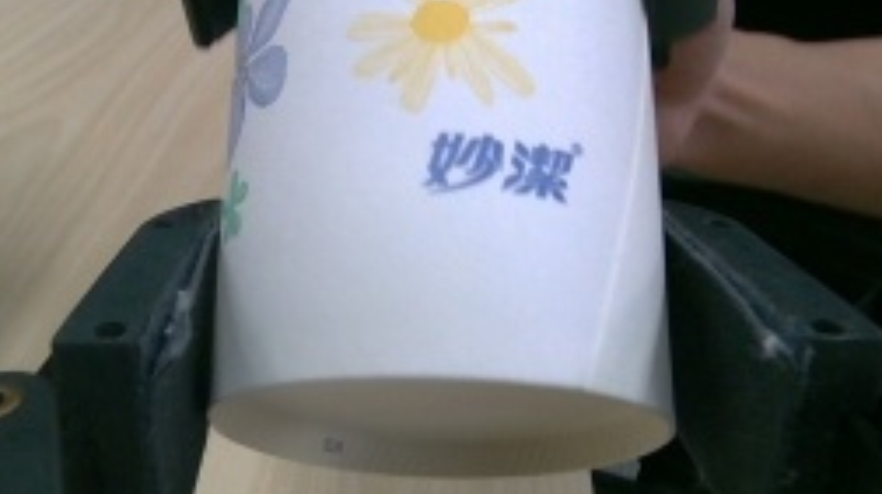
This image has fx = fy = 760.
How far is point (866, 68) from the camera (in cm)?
34.0
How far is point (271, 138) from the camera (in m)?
0.081
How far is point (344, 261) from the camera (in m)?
0.073
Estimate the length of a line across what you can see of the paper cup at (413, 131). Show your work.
Physical size ≈ 4.7 cm
Endpoints: (232, 131), (652, 131)
Size in the image = 652 - 232 = 420 px
